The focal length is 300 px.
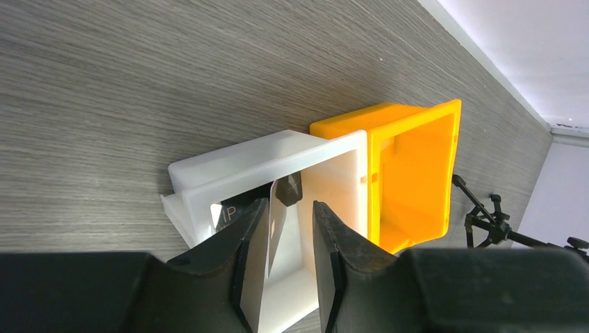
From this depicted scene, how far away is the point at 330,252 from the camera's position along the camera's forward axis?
80mm

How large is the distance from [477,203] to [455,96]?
0.174 m

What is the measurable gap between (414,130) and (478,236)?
0.373 m

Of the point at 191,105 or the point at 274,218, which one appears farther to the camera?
the point at 274,218

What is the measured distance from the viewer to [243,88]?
0.221m

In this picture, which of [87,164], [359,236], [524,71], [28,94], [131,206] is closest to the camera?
[359,236]

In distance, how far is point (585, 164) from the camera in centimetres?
69.2

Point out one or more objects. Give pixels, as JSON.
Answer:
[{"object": "white bin", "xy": [237, 163]}]

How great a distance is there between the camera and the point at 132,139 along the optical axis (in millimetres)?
187

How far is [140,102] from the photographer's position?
184mm

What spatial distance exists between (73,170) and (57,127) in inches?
1.02

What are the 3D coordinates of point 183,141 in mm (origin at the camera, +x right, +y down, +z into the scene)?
(-76, -17, 206)

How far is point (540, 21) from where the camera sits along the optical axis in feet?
1.036

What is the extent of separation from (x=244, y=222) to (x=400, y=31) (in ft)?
0.920

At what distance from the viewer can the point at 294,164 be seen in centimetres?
16.8

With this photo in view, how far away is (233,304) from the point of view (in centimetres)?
6.4

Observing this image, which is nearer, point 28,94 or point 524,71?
point 28,94

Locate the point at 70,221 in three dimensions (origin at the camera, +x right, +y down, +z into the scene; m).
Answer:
(-0.135, 0.033, 0.179)
